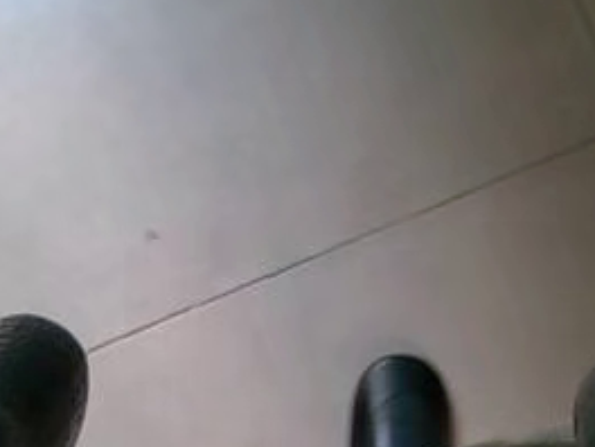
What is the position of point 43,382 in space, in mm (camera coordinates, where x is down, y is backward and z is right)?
(16, -88, -25)

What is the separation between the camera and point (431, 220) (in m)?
0.654

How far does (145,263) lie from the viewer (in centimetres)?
64.9

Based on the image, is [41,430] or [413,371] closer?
[41,430]

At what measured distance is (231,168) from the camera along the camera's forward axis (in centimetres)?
65.8

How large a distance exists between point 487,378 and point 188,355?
21.1 centimetres

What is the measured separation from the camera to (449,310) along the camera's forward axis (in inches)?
25.37

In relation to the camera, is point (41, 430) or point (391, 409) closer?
point (41, 430)

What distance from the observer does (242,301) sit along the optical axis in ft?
2.121

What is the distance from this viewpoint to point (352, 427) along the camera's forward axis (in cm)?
63.0

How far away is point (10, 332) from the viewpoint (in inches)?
3.74

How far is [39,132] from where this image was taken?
660 millimetres

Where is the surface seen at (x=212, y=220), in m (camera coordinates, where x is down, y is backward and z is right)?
(-0.001, -0.653, -0.060)

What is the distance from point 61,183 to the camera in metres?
0.656

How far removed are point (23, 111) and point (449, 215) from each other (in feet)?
1.019

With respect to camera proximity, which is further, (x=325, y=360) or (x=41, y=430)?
(x=325, y=360)

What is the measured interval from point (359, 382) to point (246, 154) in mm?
179

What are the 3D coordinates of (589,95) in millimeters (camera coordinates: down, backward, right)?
(-88, -666, 205)

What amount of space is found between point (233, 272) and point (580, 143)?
0.260 meters

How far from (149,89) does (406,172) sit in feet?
0.627

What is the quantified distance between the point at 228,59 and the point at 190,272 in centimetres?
15.3
